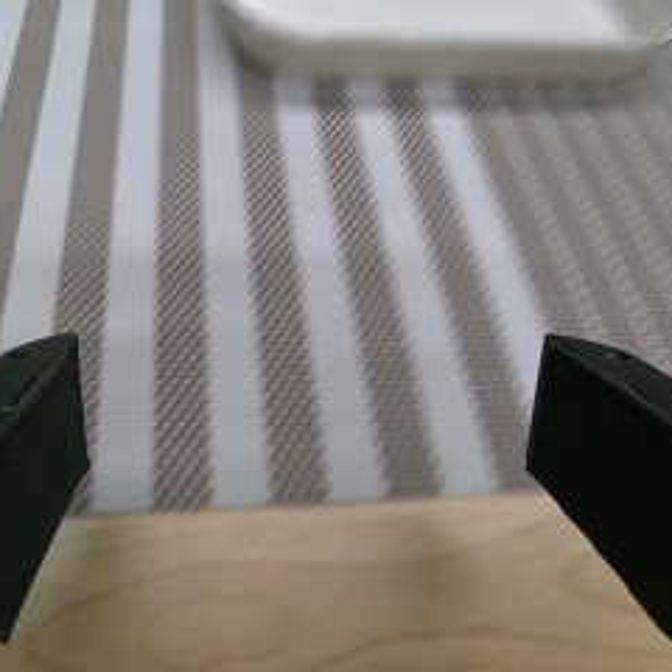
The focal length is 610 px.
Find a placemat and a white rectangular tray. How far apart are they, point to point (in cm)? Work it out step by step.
Placemat: pixel (309, 247), depth ≈ 15.1 cm
White rectangular tray: pixel (323, 37), depth ≈ 16.9 cm
Offset across the image ≈ 6.2 cm
Depth offset = 16.9 − 15.1 = 1.8 cm
Total distance = √(offset across the image² + depth offset²) = √(6.2² + 1.8²) = 6.5 cm
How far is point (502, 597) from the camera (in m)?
0.110
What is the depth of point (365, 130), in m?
0.176
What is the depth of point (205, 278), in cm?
14.4
